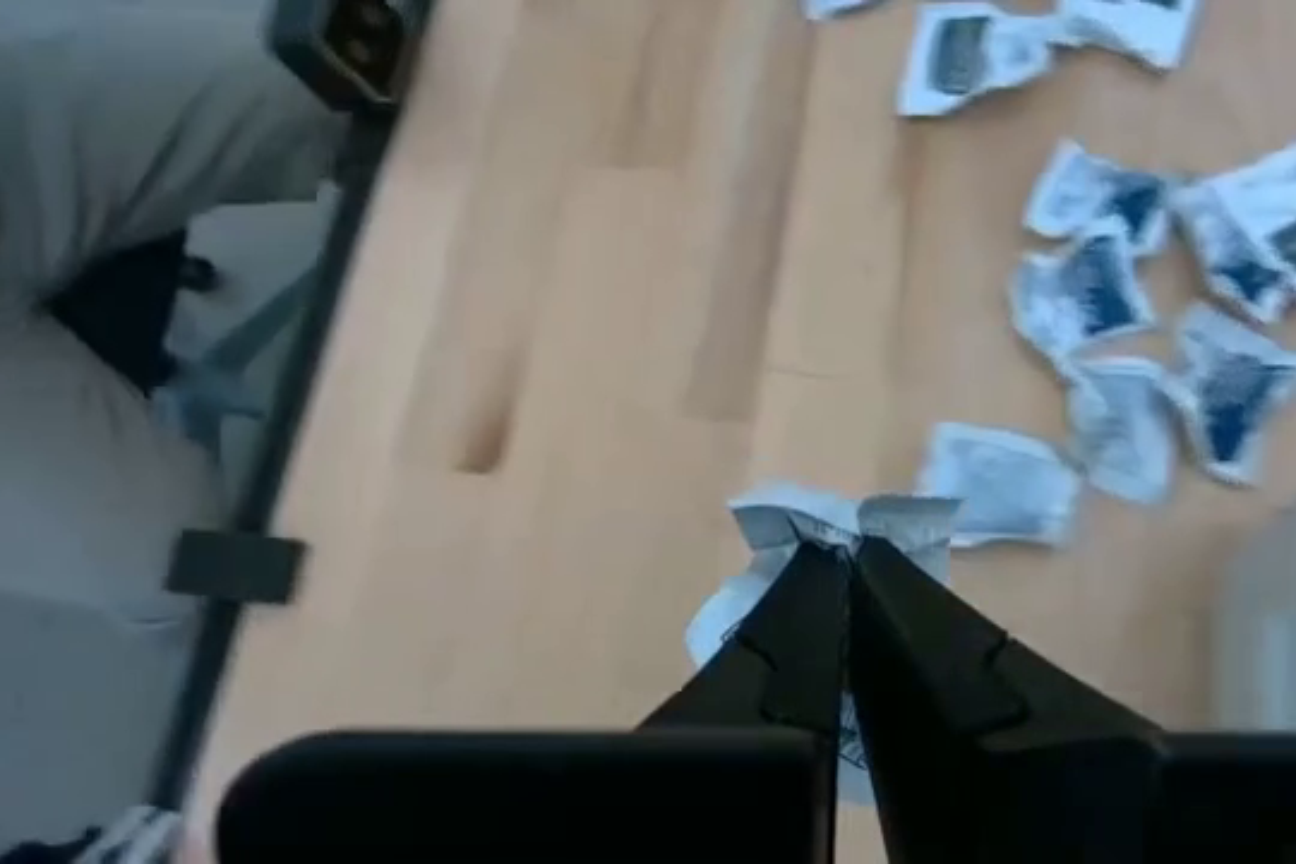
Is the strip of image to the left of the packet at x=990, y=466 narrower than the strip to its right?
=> No.
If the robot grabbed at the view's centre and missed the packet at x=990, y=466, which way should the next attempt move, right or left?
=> Right.
